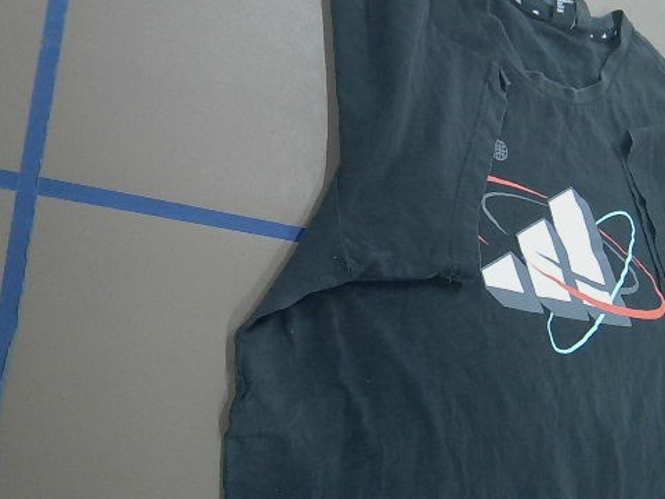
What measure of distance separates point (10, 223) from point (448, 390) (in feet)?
0.94

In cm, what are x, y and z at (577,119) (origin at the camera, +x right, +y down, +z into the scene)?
(21.7, -11.5, 57.0)

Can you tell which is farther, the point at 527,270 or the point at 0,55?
the point at 527,270

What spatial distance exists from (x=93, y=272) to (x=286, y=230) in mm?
120

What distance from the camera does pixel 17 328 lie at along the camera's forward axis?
12.53 inches

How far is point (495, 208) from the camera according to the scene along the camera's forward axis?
498 millimetres

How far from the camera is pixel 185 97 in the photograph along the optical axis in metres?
0.39

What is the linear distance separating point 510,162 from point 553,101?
0.277 feet

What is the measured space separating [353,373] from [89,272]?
16.8cm

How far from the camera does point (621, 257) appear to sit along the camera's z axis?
0.56m

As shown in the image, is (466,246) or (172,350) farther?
(466,246)

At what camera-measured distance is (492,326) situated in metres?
0.47

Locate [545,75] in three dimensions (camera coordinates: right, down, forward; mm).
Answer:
(186, -152, 564)

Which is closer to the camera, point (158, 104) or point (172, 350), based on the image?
point (172, 350)

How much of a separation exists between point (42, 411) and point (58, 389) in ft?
0.04

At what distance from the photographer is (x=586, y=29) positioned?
1.971 ft

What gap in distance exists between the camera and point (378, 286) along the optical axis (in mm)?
427

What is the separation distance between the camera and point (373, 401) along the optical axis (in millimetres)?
405

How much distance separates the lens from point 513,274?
0.49m

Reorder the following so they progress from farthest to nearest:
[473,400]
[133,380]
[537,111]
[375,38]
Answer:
1. [537,111]
2. [375,38]
3. [473,400]
4. [133,380]

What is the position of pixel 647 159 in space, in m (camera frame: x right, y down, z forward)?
(0.293, -0.083, 0.595)

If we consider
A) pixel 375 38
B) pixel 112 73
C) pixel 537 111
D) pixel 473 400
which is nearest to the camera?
pixel 112 73

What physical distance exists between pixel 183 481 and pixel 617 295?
0.39m
